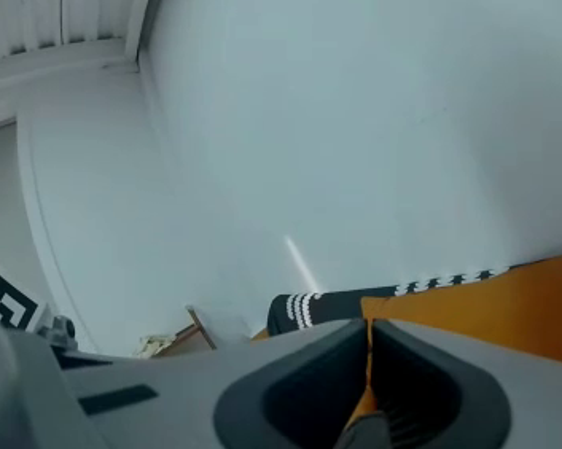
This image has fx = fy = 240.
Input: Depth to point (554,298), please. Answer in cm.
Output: 19.9 cm.
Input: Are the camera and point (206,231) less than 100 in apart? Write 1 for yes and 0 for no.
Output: 1
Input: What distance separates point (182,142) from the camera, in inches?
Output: 56.7 in.
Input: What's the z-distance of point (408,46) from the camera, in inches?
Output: 14.1 in.
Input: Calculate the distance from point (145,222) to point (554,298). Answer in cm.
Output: 190.6 cm.
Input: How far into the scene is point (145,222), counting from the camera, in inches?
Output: 63.6 in.
